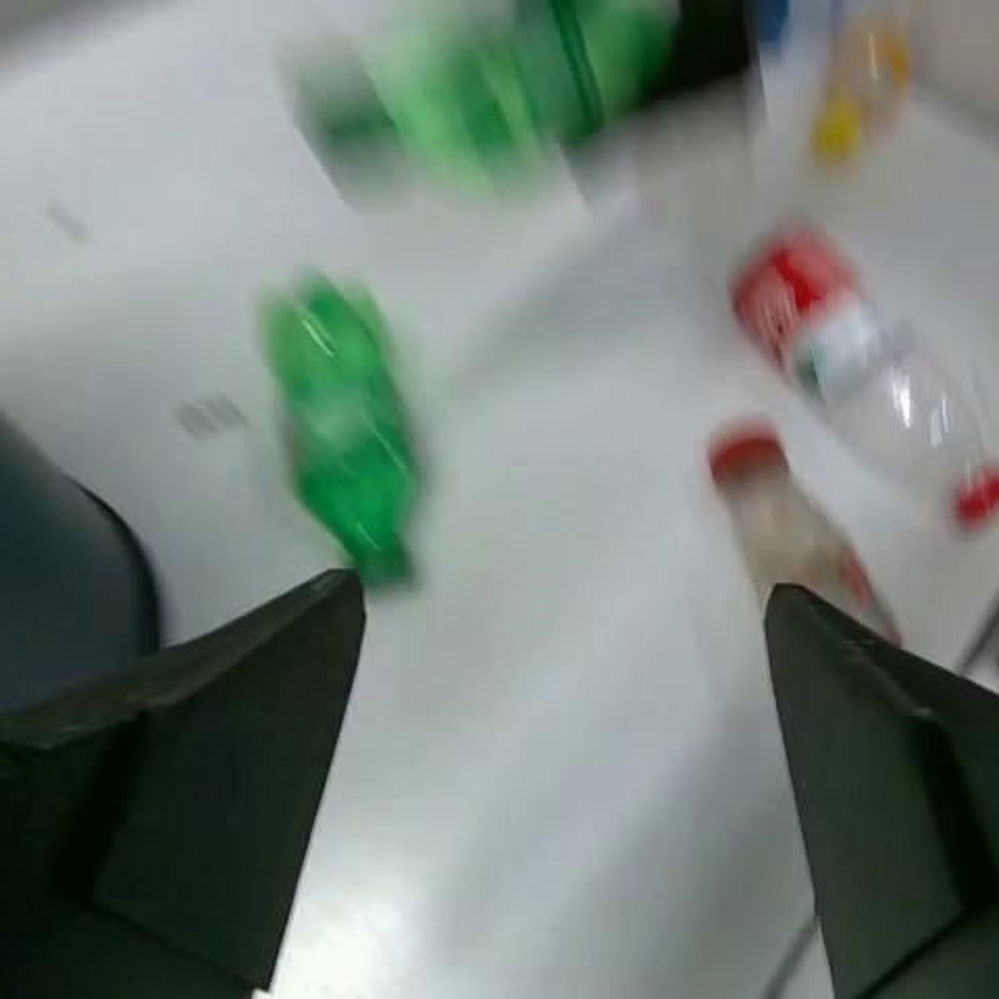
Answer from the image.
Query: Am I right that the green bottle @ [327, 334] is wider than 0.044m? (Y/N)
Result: Y
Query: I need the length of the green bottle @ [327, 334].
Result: I'd say 0.159m.
